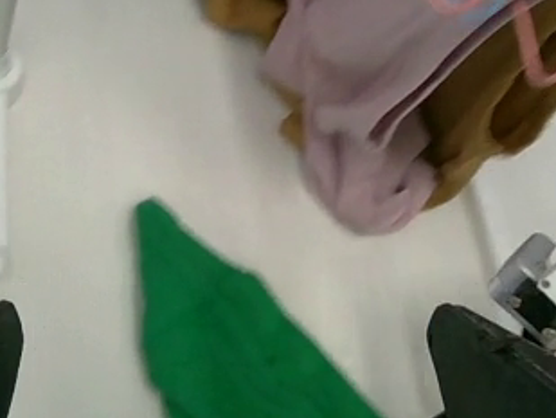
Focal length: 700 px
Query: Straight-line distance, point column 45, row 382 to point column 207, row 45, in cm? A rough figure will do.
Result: About 38 cm.
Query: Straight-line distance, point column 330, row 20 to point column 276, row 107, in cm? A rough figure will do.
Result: About 11 cm.
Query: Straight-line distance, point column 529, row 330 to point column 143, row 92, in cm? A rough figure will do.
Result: About 44 cm.
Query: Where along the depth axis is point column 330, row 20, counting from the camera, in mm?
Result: About 641 mm.
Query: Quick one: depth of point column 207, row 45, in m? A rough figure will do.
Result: About 0.71 m.
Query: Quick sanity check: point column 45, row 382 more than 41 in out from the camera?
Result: Nope.
